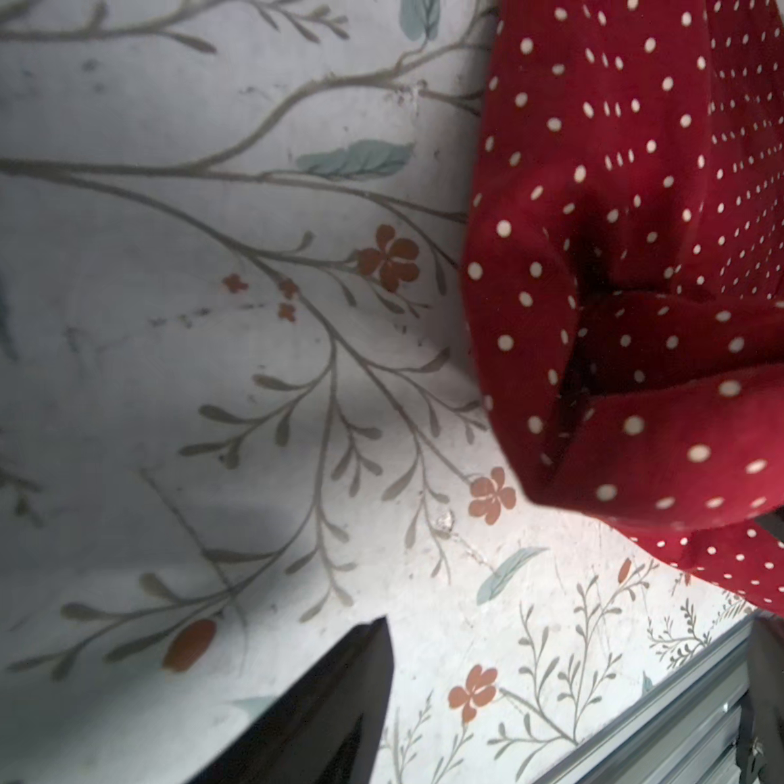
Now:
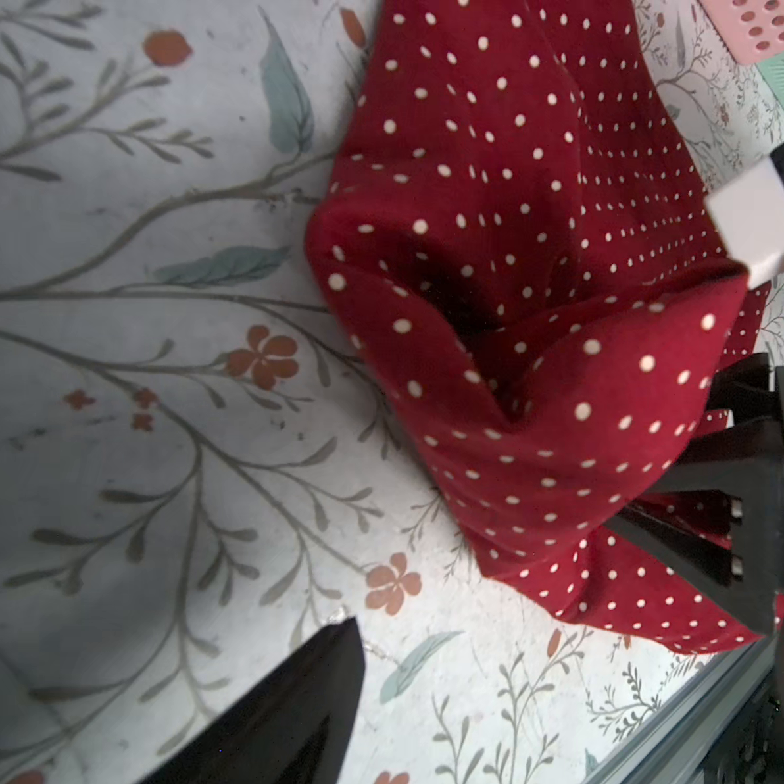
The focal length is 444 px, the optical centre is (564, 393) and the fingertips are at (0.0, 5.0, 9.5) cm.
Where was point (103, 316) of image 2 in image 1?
[254, 201]
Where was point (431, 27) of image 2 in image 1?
out of view
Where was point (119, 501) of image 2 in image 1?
[268, 387]
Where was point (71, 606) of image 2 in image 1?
[231, 479]
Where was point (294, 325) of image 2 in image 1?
[416, 228]
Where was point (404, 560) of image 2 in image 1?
[503, 475]
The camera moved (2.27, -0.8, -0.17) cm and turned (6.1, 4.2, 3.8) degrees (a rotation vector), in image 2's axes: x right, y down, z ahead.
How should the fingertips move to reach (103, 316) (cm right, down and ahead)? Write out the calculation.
Match in image 1: (254, 201)
Lens distortion: small
Corrected for the turn = (254, 201) rotated by (-6.1, -4.2, -3.8) degrees = (205, 268)
Shift in x = 205 − 103 = 102 px
Pixels from centre = 205 − 564 = -359 px
Depth = (focal length × move right − pixels from centre × move ahead) / shift = (444 × 2.27 − (-359) × (-0.17)) / 102 = (1007.88 − 61.03) / 102 = 946.85 / 102 = 9.3 cm
Right of the camera = (x − centre x) × depth / focal length = (103 − 564) × 9.3 / 444 = -9.7 cm
Down from the camera = (y − centre y) × depth / focal length = (316 − 393) × 9.3 / 444 = -1.6 cm
From the fingertips = (right, down, depth) − fingertips = (-9.7, -1.6, 9.3) − (0.0, 5.0, 9.5) = (-9.7, -6.6, -0.2) cm
Between the fingers? no
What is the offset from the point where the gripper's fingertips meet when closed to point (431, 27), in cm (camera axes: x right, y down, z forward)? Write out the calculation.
Match in image 1: out of view, so can't triangulate
Estimated depth ≈ 13.8 cm
Right of the camera ≈ -4.1 cm
Down from the camera ≈ -10.7 cm
From the fingertips = (right, down, depth) − fingertips = (-4.1, -10.7, 13.8) − (0.0, 5.0, 9.5) = (-4.1, -15.7, 4.3) cm
Between the fingers? no
